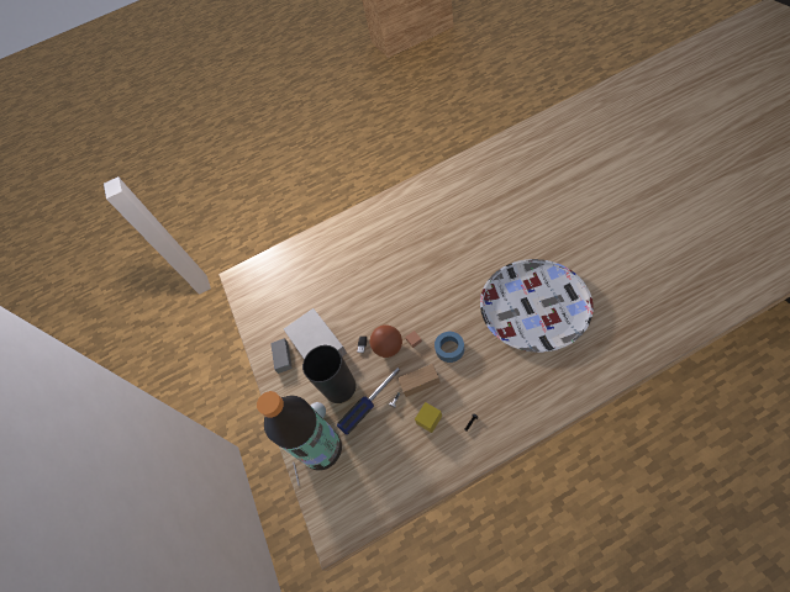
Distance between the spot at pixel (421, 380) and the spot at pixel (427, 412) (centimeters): 5.5cm
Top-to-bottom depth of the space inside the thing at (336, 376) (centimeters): 9.4cm
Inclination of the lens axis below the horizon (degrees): 56°
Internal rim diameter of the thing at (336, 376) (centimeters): 6.1cm
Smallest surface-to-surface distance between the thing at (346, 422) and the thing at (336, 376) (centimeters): 2.0cm
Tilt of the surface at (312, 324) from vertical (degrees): 90°
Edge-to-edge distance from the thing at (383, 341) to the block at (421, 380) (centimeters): 4.3cm
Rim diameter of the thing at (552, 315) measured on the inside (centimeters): 18.1cm
